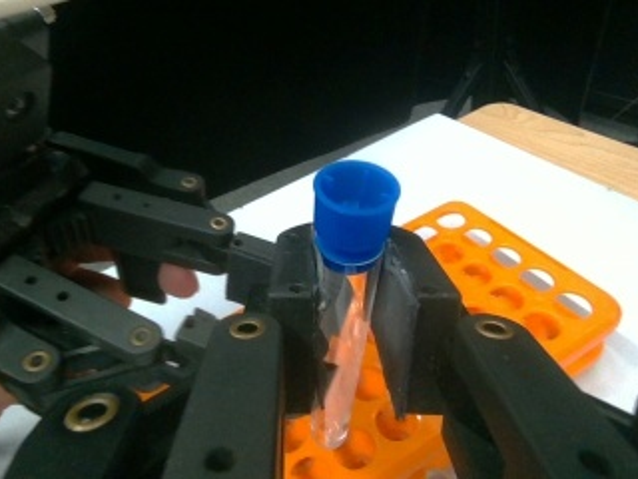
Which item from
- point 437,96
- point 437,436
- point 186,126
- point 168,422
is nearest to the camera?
point 168,422

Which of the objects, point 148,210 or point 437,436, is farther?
point 437,436

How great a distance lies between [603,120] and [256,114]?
1.038 meters

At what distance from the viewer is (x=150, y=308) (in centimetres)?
33.9

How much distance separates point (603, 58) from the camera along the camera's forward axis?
1.220 meters

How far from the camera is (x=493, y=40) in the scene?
1.314m

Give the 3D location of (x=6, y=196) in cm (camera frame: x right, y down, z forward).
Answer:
(-9.1, -1.3, 12.2)

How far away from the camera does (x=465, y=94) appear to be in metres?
1.397

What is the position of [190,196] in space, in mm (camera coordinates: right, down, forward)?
(-46, -15, 152)

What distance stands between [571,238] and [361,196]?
0.309 meters

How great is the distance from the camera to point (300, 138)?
1.166 metres

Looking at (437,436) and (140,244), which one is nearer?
(140,244)

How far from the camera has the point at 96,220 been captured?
136 mm

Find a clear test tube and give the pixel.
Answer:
(343, 350)

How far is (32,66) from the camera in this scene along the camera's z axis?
4.98 inches

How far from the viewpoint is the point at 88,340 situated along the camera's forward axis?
10.7cm

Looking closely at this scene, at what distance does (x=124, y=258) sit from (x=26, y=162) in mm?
48

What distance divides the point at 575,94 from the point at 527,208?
1187mm

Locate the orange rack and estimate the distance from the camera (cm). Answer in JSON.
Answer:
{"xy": [521, 290], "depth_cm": 24.0}
